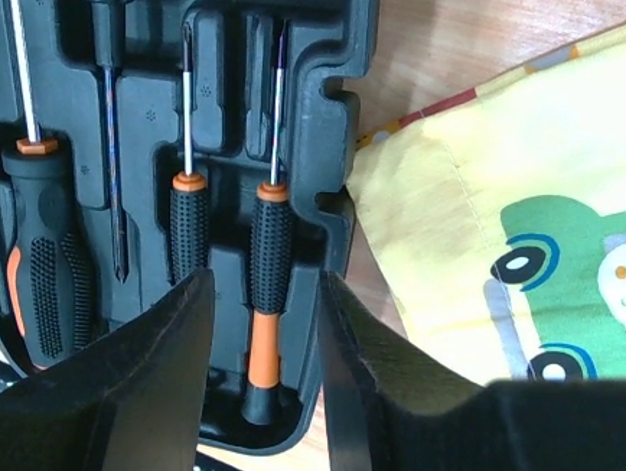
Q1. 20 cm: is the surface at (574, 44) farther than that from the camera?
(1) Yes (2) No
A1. (2)

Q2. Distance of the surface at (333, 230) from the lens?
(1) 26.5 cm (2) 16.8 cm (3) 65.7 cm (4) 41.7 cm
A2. (2)

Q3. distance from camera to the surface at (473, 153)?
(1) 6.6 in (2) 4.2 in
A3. (1)

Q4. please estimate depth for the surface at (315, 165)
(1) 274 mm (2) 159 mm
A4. (2)

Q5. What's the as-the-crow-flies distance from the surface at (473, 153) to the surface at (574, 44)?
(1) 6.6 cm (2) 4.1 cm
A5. (2)

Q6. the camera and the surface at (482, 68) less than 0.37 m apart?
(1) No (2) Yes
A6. (2)

